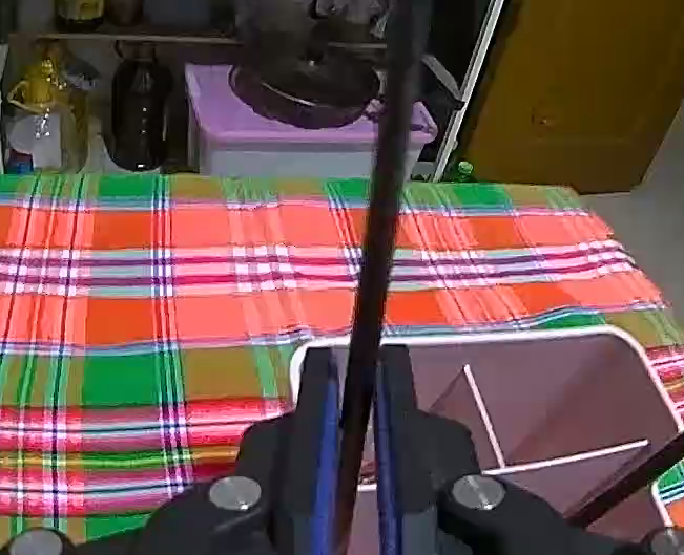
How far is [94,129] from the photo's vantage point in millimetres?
1524

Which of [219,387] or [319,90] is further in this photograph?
[319,90]

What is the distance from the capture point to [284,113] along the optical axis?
4.249 feet

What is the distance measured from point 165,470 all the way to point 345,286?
18.8 centimetres

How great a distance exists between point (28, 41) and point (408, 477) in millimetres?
1447

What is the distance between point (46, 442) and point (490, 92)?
1.409m

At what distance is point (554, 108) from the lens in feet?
5.310

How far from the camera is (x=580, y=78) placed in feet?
5.161

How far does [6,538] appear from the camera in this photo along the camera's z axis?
259 mm

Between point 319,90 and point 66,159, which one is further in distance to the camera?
point 66,159

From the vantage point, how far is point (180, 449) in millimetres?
319

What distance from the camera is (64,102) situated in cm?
134.7

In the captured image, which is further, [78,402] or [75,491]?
[78,402]

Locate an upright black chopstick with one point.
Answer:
(384, 192)

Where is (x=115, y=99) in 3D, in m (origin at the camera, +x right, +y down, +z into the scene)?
(-0.562, -0.428, 1.480)

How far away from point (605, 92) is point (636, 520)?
1.673m

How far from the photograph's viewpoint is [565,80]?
1.558 metres

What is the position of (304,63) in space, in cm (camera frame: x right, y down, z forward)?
(-8.2, -45.6, 133.1)
